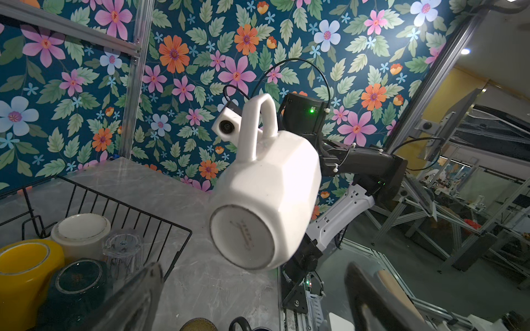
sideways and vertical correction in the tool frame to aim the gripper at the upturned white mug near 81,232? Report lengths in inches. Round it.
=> You'd move 12 inches left and 6 inches down.
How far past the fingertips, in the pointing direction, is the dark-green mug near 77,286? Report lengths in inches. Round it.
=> Still 4 inches.
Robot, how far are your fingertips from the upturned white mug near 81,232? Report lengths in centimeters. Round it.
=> About 40 centimeters.
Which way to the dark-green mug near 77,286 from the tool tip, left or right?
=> The answer is left.
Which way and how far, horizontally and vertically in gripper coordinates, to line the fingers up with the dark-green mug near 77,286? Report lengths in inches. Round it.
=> Shift 9 inches left and 6 inches down.
